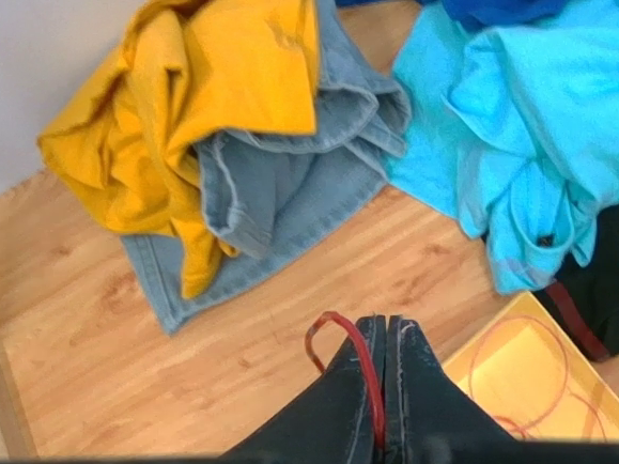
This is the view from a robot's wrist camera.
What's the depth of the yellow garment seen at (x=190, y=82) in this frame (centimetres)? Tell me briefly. I'd estimate 41.1 centimetres.
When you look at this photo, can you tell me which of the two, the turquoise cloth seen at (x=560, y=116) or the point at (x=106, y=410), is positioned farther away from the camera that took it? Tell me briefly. My answer is the point at (x=106, y=410).
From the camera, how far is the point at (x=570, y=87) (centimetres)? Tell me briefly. The camera is 39.3 centimetres from the point at (x=570, y=87).
